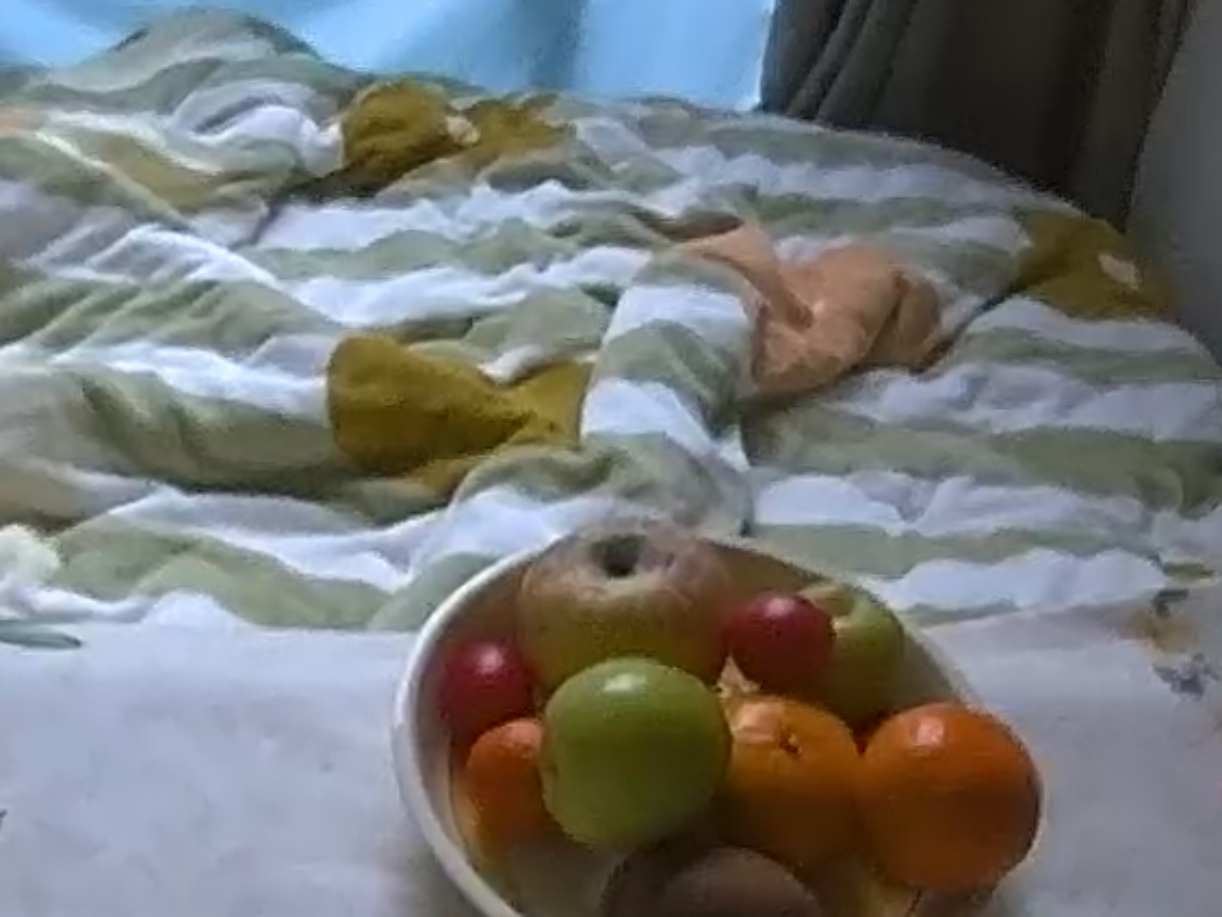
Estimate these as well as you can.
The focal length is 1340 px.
Edge to edge, the green apple at pixel (635, 735) spans 51 mm.
The camera sees the green apple at pixel (635, 735) at a depth of 355 mm.
Measured point to point, the green apple at pixel (635, 735) and the bowl at pixel (551, 881) are 70 mm apart.
From where the picture was taken, the bowl is about 402 mm away.
